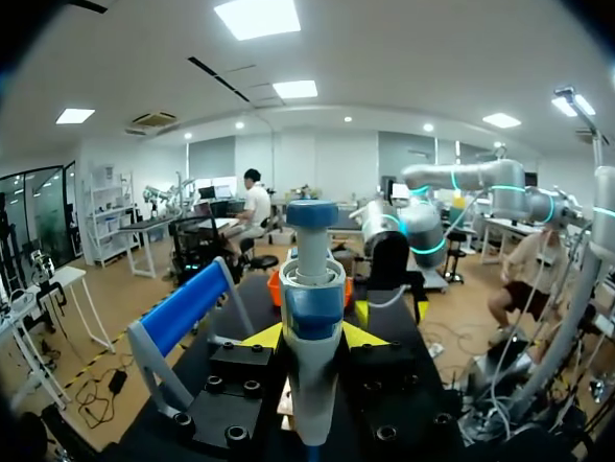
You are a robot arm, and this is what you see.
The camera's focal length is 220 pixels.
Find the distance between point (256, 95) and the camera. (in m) Approx. 3.01 m
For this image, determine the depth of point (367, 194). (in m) Approx. 5.33 m
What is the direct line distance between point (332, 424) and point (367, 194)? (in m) Approx. 5.37 m
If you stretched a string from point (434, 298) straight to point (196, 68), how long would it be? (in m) Approx. 3.76 m
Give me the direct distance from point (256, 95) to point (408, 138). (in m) Approx. 3.94 m
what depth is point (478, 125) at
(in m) Approx. 3.26 m
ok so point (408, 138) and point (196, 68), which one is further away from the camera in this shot Point (408, 138)
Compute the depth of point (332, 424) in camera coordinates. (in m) Approx. 0.31 m
